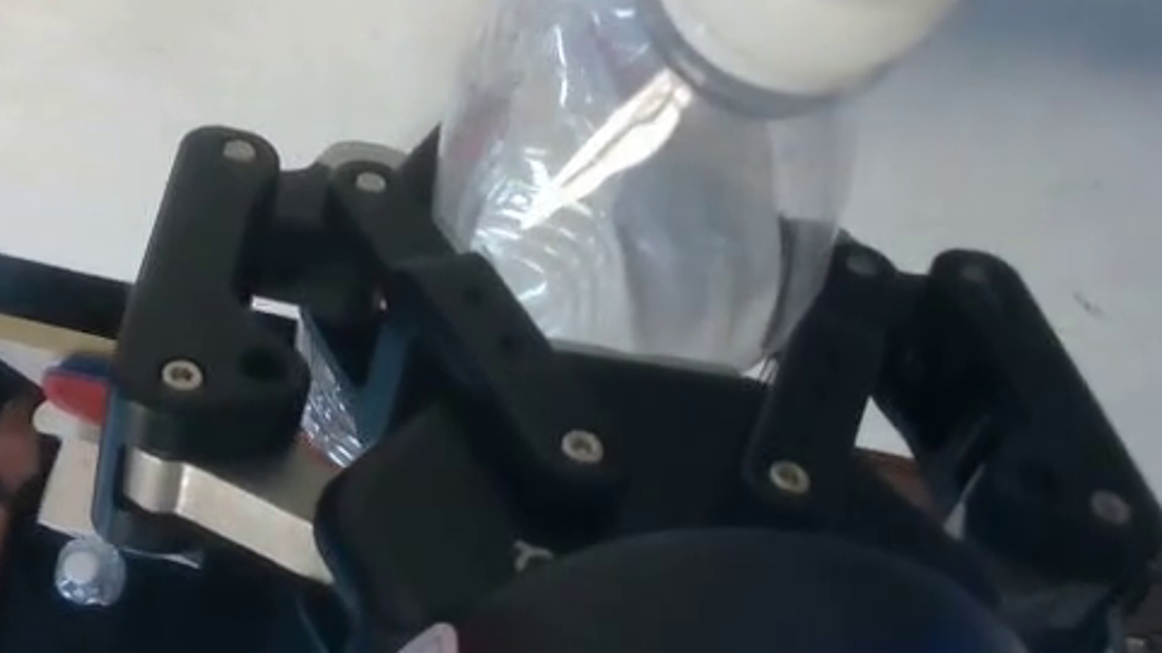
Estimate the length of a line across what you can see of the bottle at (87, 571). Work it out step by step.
Real size ≈ 7.1 cm
Opposite edges: (56, 571), (124, 571)
Size in pixels = 124 − 56 = 68 px
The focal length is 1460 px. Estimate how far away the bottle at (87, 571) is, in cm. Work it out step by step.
Distance from the camera = focal length × real size ÷ size in pixels = 1460 × 7.1 ÷ 68 = 152.4 cm
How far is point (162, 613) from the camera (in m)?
2.041
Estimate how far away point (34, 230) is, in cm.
59.9
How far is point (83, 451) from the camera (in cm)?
149.2
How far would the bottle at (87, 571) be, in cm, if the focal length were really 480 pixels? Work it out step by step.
Distance from the camera = focal length × real size ÷ size in pixels = 480 × 7.1 ÷ 68 = 50.1 cm
